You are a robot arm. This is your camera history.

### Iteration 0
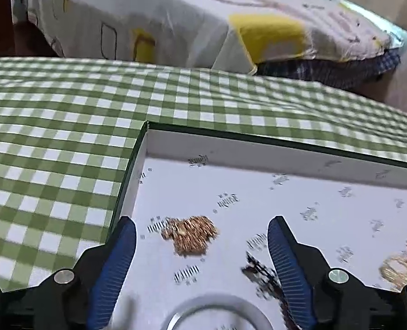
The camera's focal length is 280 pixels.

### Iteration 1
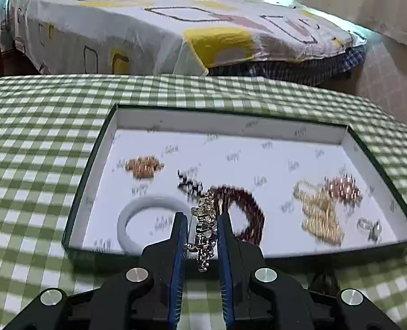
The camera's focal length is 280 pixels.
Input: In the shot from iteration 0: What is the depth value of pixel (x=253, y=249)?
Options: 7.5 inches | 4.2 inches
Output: 7.5 inches

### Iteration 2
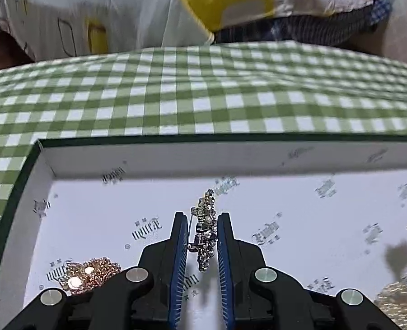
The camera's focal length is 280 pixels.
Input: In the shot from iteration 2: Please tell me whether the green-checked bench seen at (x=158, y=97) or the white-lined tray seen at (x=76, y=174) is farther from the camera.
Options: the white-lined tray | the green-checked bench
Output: the green-checked bench

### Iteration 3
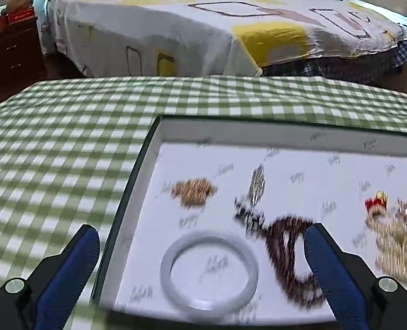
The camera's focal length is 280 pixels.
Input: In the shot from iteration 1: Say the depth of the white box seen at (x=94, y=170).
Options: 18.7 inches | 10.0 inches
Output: 10.0 inches
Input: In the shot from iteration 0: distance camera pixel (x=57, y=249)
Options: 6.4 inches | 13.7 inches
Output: 6.4 inches
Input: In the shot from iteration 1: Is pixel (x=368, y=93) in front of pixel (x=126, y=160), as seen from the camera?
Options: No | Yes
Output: No
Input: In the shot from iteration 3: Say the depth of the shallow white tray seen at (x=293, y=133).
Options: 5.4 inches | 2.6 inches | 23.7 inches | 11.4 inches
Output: 11.4 inches
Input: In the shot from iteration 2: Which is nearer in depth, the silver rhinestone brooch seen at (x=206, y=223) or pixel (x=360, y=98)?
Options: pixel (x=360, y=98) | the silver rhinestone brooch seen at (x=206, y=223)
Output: the silver rhinestone brooch seen at (x=206, y=223)
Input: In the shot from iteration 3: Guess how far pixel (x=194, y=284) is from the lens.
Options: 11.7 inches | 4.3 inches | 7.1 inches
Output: 7.1 inches
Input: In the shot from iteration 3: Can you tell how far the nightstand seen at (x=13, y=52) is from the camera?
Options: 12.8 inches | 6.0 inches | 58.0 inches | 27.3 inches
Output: 58.0 inches
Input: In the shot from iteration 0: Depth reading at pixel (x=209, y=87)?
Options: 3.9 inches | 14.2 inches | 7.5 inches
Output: 14.2 inches
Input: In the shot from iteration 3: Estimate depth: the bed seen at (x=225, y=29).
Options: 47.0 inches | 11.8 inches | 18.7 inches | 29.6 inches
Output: 18.7 inches
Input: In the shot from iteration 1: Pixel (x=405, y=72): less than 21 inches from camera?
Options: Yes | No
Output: No
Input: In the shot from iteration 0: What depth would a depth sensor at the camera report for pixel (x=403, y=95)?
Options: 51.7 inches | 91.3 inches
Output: 51.7 inches
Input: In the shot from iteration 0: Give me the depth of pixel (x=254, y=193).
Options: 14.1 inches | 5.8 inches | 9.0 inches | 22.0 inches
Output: 9.0 inches
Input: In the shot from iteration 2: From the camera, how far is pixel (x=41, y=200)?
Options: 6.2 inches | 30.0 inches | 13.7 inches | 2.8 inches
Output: 6.2 inches
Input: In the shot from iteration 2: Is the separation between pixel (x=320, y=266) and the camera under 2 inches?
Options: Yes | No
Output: No
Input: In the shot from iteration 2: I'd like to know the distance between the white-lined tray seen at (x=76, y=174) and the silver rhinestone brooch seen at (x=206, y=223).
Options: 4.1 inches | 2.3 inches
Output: 4.1 inches
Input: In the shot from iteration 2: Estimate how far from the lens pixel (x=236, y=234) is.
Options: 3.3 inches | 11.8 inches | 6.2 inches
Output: 6.2 inches
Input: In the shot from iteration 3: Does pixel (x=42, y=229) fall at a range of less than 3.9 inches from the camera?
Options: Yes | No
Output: No
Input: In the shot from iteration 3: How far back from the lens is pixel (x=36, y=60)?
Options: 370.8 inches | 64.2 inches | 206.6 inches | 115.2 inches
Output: 64.2 inches
